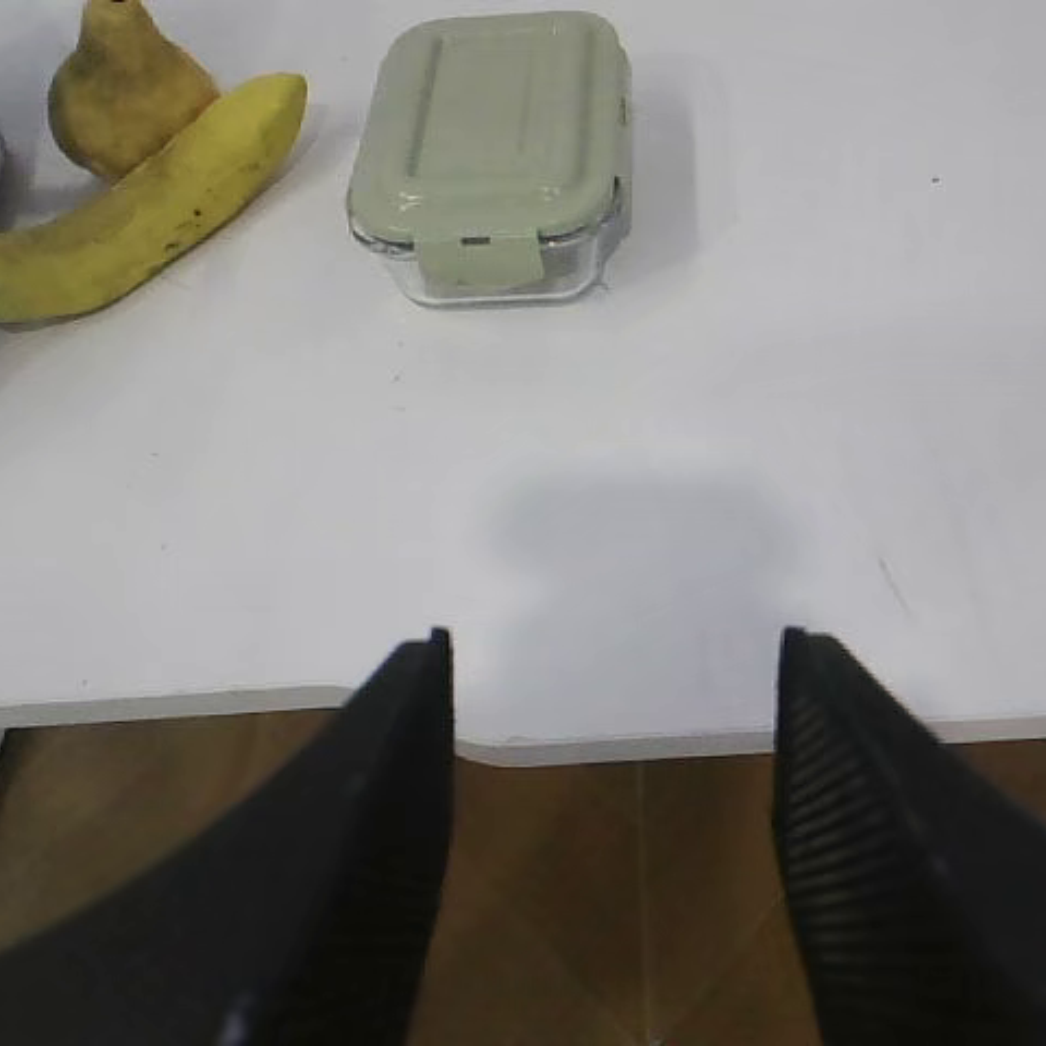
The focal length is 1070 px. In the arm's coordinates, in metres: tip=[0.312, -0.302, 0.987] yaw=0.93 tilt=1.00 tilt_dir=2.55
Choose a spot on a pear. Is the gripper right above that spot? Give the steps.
Pear: at (120, 92)
Spot straight below the gripper: (654, 976)
Error right in the picture ≈ -0.216 m
Error up in the picture ≈ 0.350 m
Picture right, in the arm's axes = (cos(yaw), sin(yaw)) = (cos(0.93), sin(0.93)) = (0.598, 0.802)
Picture up, in the arm's axes = (-sin(yaw), cos(yaw)) = (-0.802, 0.598)
Move = error right · picture right + error up · picture up = -0.216 · (0.598, 0.802) + 0.350 · (-0.802, 0.598) = (-0.410, 0.036) m
Goal = tip + move = (0.312, -0.302) + (-0.410, 0.036) = (-0.098, -0.266) m
Length of the move = √((-0.410)² + 0.036²) = 0.412 m
Lined up (within 0.02 m)? 0.412 ≥ 0.02, so no
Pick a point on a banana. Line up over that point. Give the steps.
Banana: at (114, 219)
Spot straight below the gripper: (654, 976)
Error right in the picture ≈ -0.210 m
Error up in the picture ≈ 0.286 m
Picture right, in the arm's axes = (cos(yaw), sin(yaw)) = (cos(0.93), sin(0.93)) = (0.598, 0.802)
Picture up, in the arm's axes = (-sin(yaw), cos(yaw)) = (-0.802, 0.598)
Move = error right · picture right + error up · picture up = -0.210 · (0.598, 0.802) + 0.286 · (-0.802, 0.598) = (-0.355, 0.003) m
Goal = tip + move = (0.312, -0.302) + (-0.355, 0.003) = (-0.043, -0.299) m
Length of the move = √((-0.355)² + 0.003²) = 0.355 m
Lined up to begin with (within 0.02 m)? 0.355 ≥ 0.02, so no
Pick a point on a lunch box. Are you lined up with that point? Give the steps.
Lunch box: at (497, 149)
Spot straight below the gripper: (654, 976)
Error right in the picture ≈ -0.048 m
Error up in the picture ≈ 0.275 m
Picture right, in the arm's axes = (cos(yaw), sin(yaw)) = (cos(0.93), sin(0.93)) = (0.598, 0.802)
Picture up, in the arm's axes = (-sin(yaw), cos(yaw)) = (-0.802, 0.598)
Move = error right · picture right + error up · picture up = -0.048 · (0.598, 0.802) + 0.275 · (-0.802, 0.598) = (-0.249, 0.126) m
Goal = tip + move = (0.312, -0.302) + (-0.249, 0.126) = (0.063, -0.176) m
Length of the move = √((-0.249)² + 0.126²) = 0.279 m
Lined up (within 0.02 m)? 0.279 ≥ 0.02, so no
